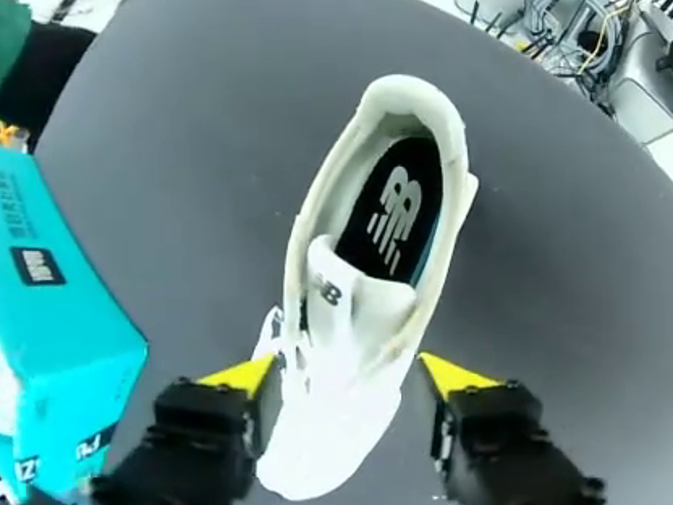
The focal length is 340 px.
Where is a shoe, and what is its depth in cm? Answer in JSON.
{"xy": [392, 191], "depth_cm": 19.4}
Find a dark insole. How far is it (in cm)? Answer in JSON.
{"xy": [385, 240], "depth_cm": 19.6}
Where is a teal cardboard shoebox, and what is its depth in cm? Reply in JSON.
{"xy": [71, 348], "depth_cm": 19.8}
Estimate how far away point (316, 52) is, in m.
0.267
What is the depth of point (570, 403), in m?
0.207
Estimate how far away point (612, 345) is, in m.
0.203
